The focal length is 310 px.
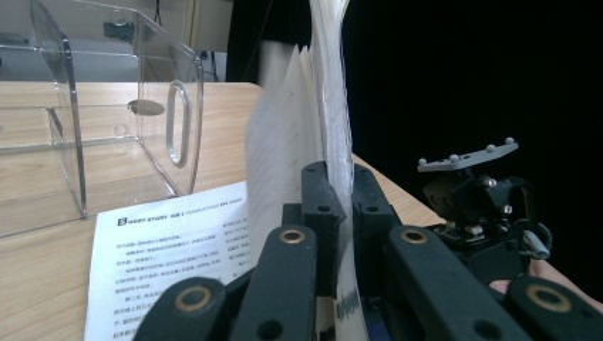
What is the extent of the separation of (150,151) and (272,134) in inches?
8.68

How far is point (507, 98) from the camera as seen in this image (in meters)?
0.653

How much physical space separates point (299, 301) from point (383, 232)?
3.5cm

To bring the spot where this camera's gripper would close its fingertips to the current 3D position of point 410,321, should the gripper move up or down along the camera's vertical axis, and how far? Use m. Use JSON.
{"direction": "down", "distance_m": 0.025}

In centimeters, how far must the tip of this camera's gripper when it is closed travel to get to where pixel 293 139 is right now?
5.7

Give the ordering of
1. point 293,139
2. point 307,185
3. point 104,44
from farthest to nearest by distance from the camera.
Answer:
point 104,44 > point 293,139 > point 307,185

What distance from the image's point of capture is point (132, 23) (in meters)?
0.295

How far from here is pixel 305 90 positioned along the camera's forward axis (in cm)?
14.4

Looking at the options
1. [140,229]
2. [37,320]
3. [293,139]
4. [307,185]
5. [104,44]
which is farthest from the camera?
[104,44]

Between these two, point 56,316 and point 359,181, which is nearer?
point 359,181

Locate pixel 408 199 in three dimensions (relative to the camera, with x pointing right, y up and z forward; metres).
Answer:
(0.155, -0.042, 0.445)

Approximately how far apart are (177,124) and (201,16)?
1.416 metres

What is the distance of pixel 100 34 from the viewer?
0.294 m

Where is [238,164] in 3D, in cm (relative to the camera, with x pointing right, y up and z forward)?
(-8.0, 0.8, 38.9)

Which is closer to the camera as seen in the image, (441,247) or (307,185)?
(441,247)

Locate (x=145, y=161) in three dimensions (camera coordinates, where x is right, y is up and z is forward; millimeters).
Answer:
(-172, 11, 340)

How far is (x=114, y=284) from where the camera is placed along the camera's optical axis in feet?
0.716

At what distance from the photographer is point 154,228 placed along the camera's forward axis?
269 mm

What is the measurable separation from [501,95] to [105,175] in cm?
73.8

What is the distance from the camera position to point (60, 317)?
193 millimetres

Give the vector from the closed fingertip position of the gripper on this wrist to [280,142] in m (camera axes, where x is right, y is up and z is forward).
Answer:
(-0.022, 0.024, 0.066)

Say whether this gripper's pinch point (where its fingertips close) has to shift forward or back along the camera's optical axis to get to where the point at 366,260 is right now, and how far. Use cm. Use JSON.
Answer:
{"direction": "back", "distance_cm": 3.2}

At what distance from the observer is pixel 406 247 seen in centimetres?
6.7

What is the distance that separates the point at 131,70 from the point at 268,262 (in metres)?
0.340

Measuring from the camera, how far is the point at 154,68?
290mm

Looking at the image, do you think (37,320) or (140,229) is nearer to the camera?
(37,320)

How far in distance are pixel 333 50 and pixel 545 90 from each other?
70.3 cm
